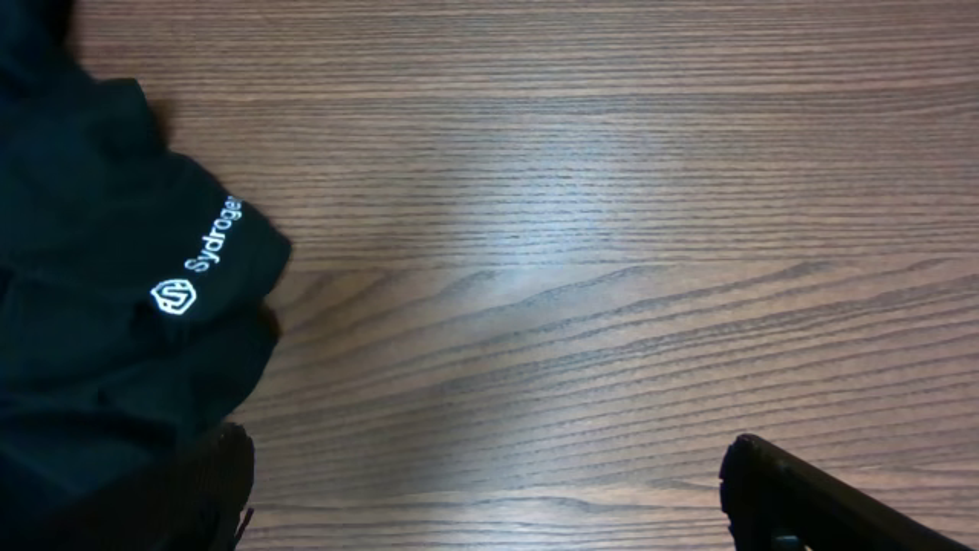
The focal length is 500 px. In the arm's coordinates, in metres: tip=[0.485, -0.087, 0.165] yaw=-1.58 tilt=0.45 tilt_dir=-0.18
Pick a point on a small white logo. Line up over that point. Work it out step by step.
Small white logo: pixel (175, 293)
Going straight down, the gripper lands at: (463, 337)
Error right in the image ≈ -0.126 m
Error up in the image ≈ 0.025 m
Image right, in the arm's axes = (cos(yaw), sin(yaw)) = (cos(-1.58), sin(-1.58)) = (-0.009, -1.000)
Image up, in the arm's axes = (-sin(yaw), cos(yaw)) = (1.000, -0.009)
Move = error right · image right + error up · image up = -0.126 · (-0.009, -1.000) + 0.025 · (1.000, -0.009) = (0.026, 0.126) m
Target = tip + move = (0.485, -0.087) + (0.026, 0.126) = (0.511, 0.039) m
Length of the move = √(0.026² + 0.126²) = 0.129 m
Already lined up (within 0.02 m)? 0.129 ≥ 0.02, so no
